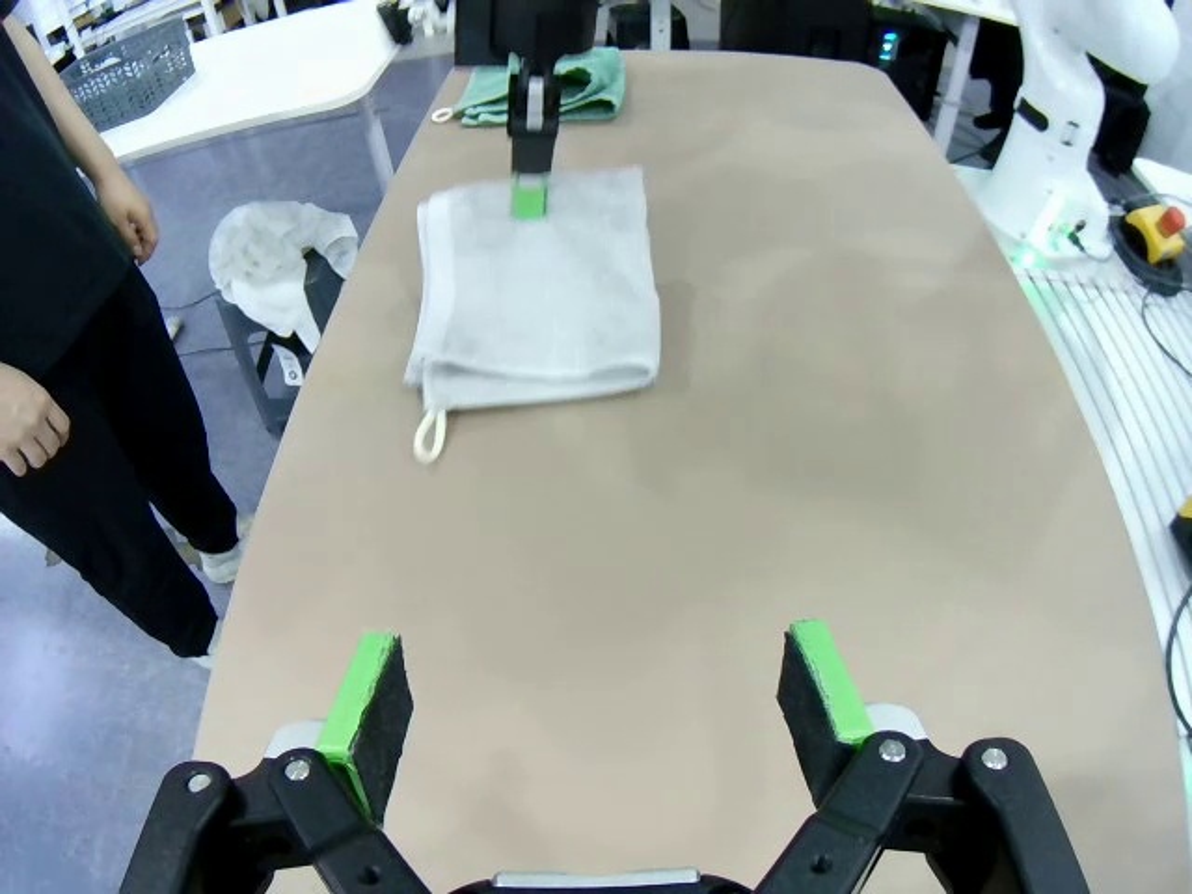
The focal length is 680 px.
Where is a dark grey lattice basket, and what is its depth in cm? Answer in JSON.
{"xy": [129, 71], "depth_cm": 86.4}
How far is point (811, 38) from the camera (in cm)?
156.3
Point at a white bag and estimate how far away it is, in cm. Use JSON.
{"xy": [269, 243], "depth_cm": 126.3}
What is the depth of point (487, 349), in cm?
45.5
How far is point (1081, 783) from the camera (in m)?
0.28
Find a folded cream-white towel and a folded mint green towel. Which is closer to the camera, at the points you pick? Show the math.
Folded cream-white towel: pixel (541, 289), depth ≈ 46.5 cm
Folded mint green towel: pixel (591, 79), depth ≈ 67.6 cm
Comparison: 46.5 < 67.6
Closer to the camera: folded cream-white towel
